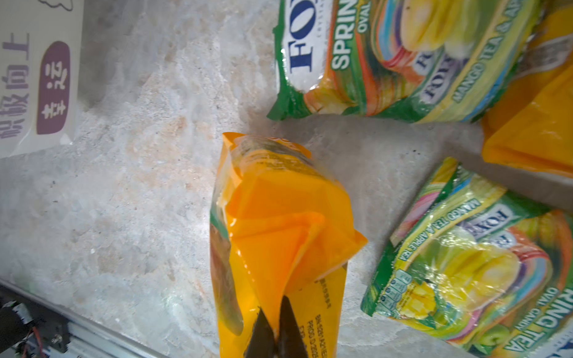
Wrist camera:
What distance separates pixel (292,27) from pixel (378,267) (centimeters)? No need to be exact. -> ~19 centimeters
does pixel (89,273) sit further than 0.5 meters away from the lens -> No
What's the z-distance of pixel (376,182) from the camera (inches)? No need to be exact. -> ~7 inches
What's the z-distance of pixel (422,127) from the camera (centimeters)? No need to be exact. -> ~17 centimeters
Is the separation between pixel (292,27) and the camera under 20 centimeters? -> Yes
